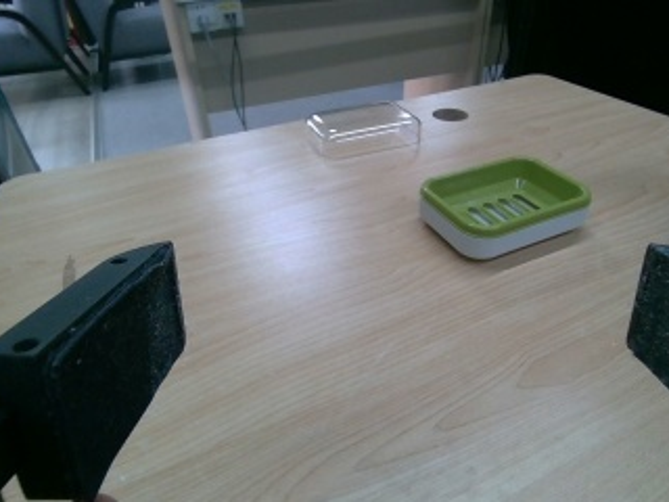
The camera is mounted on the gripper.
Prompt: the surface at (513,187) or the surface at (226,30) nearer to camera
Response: Going with the surface at (513,187).

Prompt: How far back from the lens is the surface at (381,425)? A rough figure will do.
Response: 10 inches, roughly.

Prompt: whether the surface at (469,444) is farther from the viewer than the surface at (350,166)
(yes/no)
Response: no

